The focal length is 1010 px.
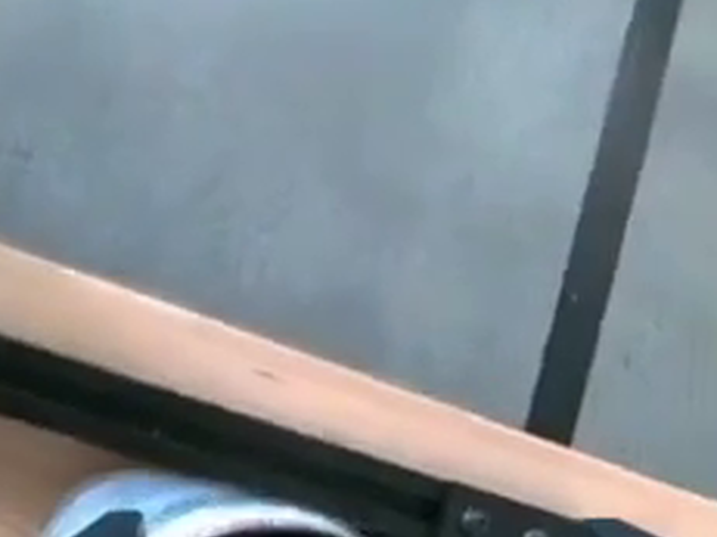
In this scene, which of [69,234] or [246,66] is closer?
[69,234]

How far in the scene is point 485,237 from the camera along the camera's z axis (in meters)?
1.297

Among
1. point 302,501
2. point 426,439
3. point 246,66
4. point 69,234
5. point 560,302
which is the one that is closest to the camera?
point 302,501

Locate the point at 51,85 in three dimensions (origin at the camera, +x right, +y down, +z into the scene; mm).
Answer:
(-346, -203, 1138)

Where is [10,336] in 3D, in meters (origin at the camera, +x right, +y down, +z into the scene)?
(-0.093, 0.018, 0.265)

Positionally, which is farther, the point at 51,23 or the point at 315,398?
the point at 51,23

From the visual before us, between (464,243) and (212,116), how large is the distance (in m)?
0.347

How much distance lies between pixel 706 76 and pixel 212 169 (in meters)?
0.720

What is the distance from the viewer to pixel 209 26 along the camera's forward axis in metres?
1.215

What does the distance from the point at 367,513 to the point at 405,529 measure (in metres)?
0.012

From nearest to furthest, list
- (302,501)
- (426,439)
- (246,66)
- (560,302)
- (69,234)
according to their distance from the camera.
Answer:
(302,501) → (426,439) → (69,234) → (246,66) → (560,302)

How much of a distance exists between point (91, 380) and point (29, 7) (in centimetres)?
98.5

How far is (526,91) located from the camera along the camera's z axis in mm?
1353

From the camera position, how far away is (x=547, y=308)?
4.305 ft

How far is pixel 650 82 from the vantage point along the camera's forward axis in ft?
4.681

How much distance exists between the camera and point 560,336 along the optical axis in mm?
1306

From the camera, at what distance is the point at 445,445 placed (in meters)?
0.307

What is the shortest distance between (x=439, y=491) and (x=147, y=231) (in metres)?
0.906

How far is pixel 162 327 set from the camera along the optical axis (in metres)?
0.282

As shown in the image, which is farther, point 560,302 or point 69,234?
point 560,302

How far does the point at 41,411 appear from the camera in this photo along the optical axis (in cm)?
26.0

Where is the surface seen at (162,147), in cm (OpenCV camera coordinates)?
(-22.6, -13.7, 116.9)

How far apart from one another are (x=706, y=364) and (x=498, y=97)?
45.6cm
